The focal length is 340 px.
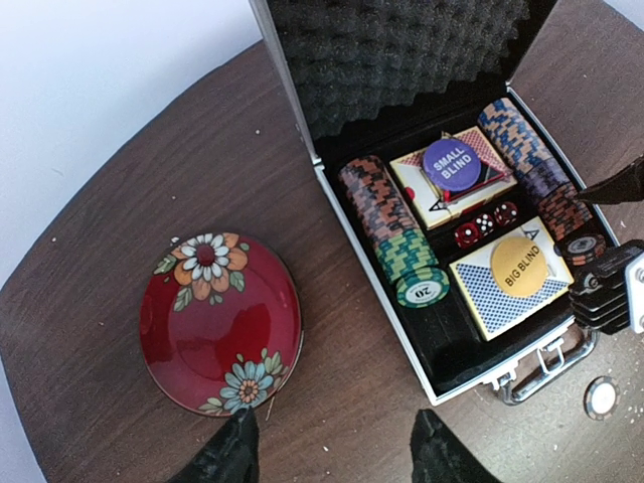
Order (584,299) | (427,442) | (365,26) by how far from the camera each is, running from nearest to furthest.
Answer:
(427,442)
(584,299)
(365,26)

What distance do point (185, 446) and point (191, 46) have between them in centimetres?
42.8

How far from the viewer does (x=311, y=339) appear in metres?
0.266

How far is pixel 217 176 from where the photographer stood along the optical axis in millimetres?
323

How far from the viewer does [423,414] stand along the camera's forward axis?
3.42 inches

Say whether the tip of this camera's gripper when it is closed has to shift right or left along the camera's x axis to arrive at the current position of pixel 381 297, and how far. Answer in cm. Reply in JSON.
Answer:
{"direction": "right", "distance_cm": 3.5}

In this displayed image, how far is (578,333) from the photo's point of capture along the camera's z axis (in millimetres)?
230

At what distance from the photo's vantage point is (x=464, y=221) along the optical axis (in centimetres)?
26.0

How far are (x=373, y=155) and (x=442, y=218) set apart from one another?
7.4cm

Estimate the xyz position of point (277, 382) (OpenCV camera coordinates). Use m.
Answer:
(-0.041, 0.101, 0.243)

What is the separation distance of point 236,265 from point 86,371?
0.221 m

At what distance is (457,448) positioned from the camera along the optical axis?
0.222 ft

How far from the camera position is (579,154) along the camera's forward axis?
0.895 feet

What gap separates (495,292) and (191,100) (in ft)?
1.264

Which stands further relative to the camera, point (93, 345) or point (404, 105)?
point (93, 345)

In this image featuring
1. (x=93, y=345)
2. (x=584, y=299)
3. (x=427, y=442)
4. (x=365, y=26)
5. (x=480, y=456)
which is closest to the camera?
(x=427, y=442)

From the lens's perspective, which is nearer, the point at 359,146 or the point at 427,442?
the point at 427,442

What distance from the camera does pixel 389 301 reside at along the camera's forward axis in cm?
23.4

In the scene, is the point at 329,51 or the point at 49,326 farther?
the point at 49,326

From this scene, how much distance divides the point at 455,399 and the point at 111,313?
338 mm

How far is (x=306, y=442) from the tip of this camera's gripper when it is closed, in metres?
0.182

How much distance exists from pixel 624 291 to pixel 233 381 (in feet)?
0.892

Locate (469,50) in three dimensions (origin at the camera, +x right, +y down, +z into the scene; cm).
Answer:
(10.6, -15.2, 21.3)

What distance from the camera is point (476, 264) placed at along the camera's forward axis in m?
0.238

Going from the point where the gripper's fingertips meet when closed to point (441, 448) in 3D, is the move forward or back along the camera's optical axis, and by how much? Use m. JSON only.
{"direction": "back", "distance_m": 0.025}

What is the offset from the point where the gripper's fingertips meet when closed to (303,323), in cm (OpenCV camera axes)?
(-2.2, 0.2, 15.9)

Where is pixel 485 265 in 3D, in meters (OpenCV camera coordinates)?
(0.116, 0.011, 0.236)
